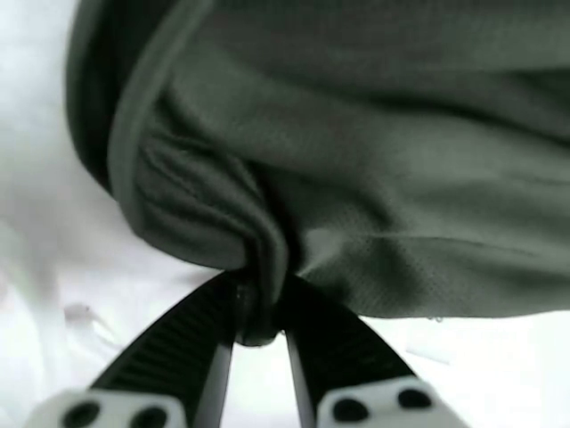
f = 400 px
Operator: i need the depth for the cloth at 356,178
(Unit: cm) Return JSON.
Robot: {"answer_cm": 11.2}
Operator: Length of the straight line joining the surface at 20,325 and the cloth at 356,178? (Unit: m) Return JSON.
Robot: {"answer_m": 0.113}
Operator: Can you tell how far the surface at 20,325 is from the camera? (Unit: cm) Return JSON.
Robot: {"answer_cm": 12.8}
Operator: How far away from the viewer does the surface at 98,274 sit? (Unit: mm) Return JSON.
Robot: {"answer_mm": 125}
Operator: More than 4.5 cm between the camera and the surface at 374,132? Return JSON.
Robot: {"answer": true}
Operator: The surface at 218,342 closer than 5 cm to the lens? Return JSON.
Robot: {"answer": false}
